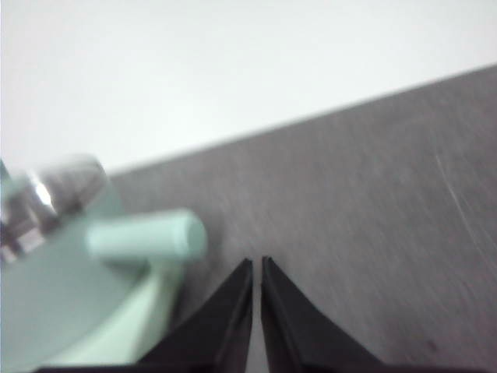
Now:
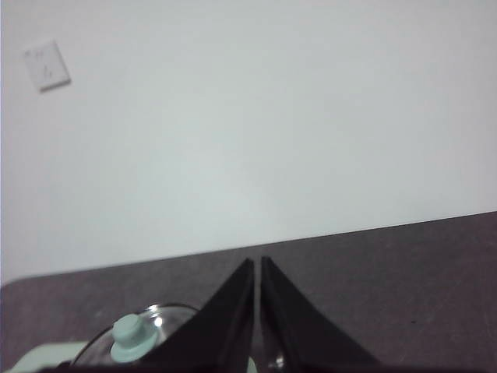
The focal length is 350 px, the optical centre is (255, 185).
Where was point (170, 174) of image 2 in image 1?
[83, 74]
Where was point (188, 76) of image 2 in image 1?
out of view
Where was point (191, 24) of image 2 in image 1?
out of view
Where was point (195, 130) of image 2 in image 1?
[103, 13]
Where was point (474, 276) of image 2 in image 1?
[423, 130]
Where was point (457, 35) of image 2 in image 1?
out of view
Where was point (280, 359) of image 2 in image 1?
on the gripper
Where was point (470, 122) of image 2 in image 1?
out of view
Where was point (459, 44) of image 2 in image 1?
out of view
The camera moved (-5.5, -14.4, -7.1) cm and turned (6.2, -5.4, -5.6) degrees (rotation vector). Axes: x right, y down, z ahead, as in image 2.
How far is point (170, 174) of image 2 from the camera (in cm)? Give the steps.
Match in image 1: (83, 74)
Lens distortion: small
Corrected for the turn = (83, 74) rotated by (-6.2, 5.4, 5.6) degrees = (135, 104)
Parallax in y = 104 - 174 = -70 px
Pixels from centre = 104 - 185 = -81 px
Depth = (focal length · move down - pixels from centre · move ahead) / parallax = (350 · (-14.4) - (-81) · (-7.1)) / (-70) = (-5040 - 575.1) / (-70) = -5615.1 / (-70) = 80.2 cm
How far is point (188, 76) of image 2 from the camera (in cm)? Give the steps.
Match in image 1: out of view, so can't triangulate
Depth ≈ 73.2 cm
